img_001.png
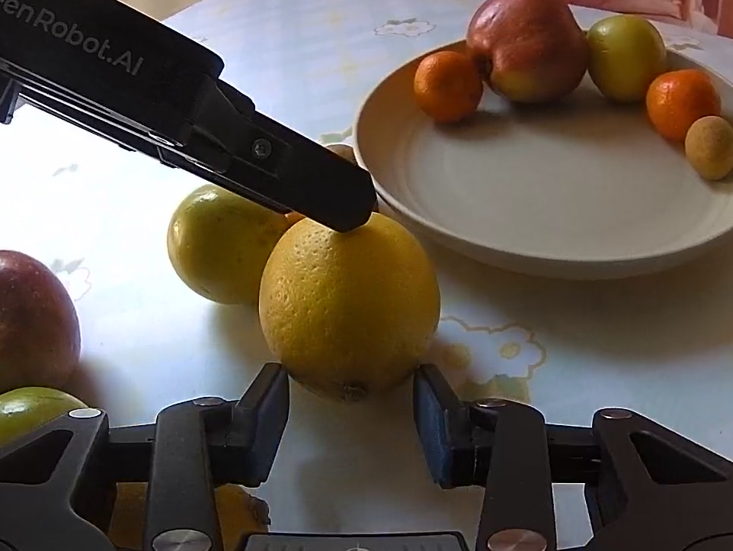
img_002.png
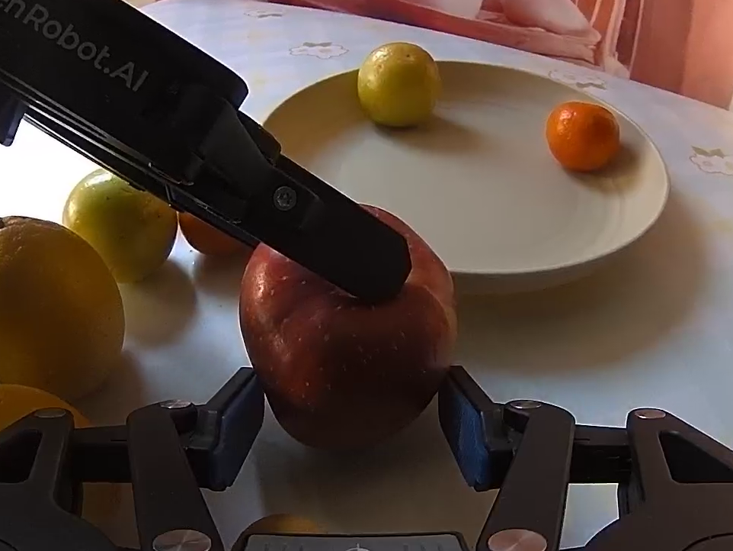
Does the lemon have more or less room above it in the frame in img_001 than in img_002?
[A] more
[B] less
[A]

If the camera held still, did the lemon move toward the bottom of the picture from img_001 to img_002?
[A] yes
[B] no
[B]

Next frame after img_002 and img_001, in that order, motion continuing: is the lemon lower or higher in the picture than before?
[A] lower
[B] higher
[A]

